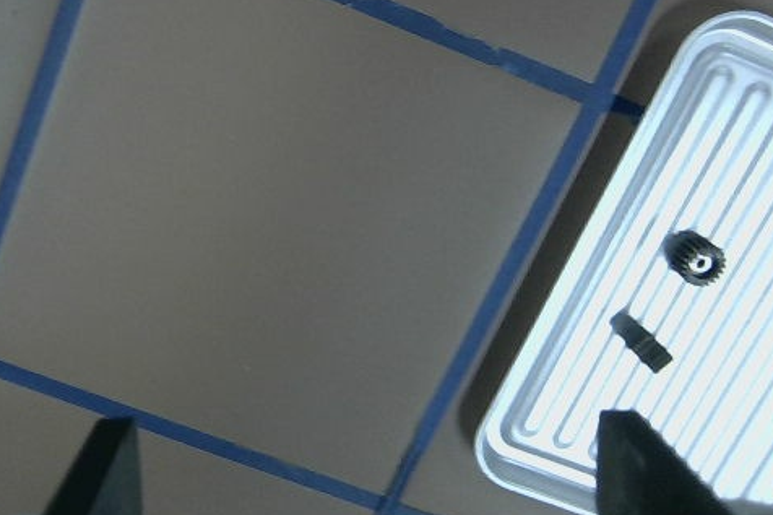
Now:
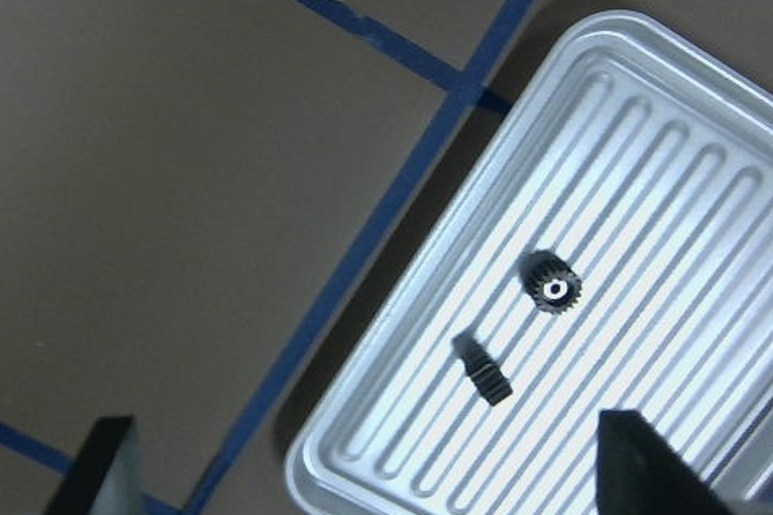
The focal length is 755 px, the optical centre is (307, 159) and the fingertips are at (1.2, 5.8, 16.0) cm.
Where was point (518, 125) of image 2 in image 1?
[651, 124]
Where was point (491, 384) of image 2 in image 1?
[653, 354]
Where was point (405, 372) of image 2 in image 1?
[571, 352]
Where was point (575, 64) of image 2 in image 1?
[695, 62]
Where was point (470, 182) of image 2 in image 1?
[612, 180]
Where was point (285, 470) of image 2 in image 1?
[474, 451]
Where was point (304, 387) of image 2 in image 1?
[482, 377]
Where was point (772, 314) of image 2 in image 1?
out of view
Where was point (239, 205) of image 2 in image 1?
[405, 225]
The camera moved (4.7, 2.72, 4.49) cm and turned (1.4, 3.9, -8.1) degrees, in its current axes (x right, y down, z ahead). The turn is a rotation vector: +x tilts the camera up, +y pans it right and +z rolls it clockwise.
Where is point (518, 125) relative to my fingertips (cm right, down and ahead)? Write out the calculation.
Match in image 1: (651, 124)
Lens distortion: small
Corrected for the turn = (651, 124) rotated by (-1.4, -3.9, 8.1) degrees = (591, 187)
Parallax in x = 591 - 518 = 73 px
Pixels from centre = 591 - 307 = 284 px
Depth = (focal length · move right - pixels from centre · move ahead) / parallax = (755 · 4.7 - 284 · 4.49) / 73 = (3548.5 - 1275.16) / 73 = 2273.34 / 73 = 31.1 cm
Right of the camera = (x - centre x) · depth / focal length = (518 - 307) · 31.1 / 755 = 8.7 cm
Down from the camera = (y - centre y) · depth / focal length = (125 - 159) · 31.1 / 755 = -1.4 cm
From the fingertips = (right, down, depth) - fingertips = (8.7, -1.4, 31.1) - (1.2, 5.8, 16.0) = (7.5, -7.2, 15.1) cm
Between the fingers? no
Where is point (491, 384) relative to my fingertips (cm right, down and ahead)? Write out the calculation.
Match in image 1: (653, 354)
Lens distortion: small
Corrected for the turn = (653, 354) rotated by (-1.4, -3.9, 8.1) degrees = (564, 411)
Parallax in x = 564 - 491 = 73 px
Pixels from centre = 564 - 307 = 257 px
Depth = (focal length · move right - pixels from centre · move ahead) / parallax = (755 · 4.7 - 257 · 4.49) / 73 = (3548.5 - 1153.93) / 73 = 2394.57 / 73 = 32.8 cm
Right of the camera = (x - centre x) · depth / focal length = (491 - 307) · 32.8 / 755 = 8.0 cm
Down from the camera = (y - centre y) · depth / focal length = (384 - 159) · 32.8 / 755 = 9.8 cm
From the fingertips = (right, down, depth) - fingertips = (8.0, 9.8, 32.8) - (1.2, 5.8, 16.0) = (6.8, 4.0, 16.8) cm
Between the fingers? no
